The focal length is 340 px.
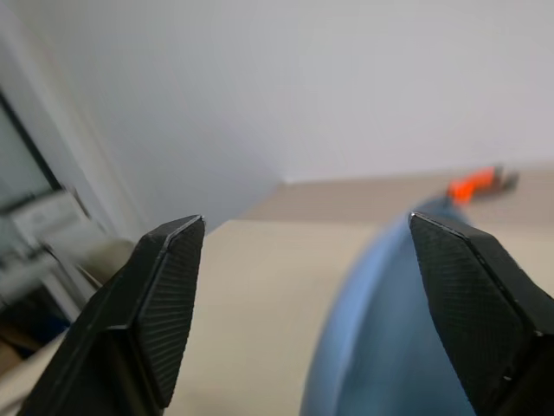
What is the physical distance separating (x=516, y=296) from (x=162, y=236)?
71 millimetres

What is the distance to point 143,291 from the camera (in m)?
0.061

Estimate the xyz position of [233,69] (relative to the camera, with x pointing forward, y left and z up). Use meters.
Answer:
(0.787, 0.091, 0.316)

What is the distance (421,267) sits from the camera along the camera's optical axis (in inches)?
3.88

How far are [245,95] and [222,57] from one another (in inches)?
3.87

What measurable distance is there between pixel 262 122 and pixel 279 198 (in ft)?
0.601

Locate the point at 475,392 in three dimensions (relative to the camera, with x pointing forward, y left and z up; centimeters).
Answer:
(7.0, -4.2, -3.8)

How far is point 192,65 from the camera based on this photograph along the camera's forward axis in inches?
33.08

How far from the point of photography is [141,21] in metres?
0.859

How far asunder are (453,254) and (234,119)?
0.822 metres

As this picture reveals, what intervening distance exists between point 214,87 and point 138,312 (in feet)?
2.781

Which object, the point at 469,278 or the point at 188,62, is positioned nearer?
the point at 469,278

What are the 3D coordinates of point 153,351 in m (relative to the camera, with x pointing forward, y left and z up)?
(0.063, 0.022, -0.027)

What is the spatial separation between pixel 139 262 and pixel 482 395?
7.4 cm

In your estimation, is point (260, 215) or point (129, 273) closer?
point (129, 273)

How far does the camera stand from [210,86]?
0.843 metres

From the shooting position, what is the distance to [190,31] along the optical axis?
79.5 centimetres

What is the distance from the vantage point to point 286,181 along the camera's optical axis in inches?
34.12

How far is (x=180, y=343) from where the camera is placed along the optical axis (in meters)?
0.076

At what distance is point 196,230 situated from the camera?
0.090m
